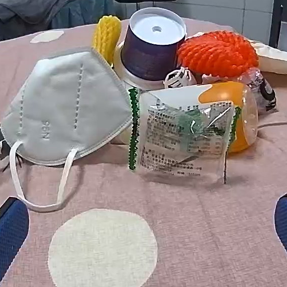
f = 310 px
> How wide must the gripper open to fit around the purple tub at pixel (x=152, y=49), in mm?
approximately 59 mm
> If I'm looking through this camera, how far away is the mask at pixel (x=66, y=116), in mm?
approximately 242 mm
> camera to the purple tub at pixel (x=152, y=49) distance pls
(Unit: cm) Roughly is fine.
approximately 31 cm
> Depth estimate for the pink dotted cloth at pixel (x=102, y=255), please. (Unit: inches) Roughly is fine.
approximately 6 in
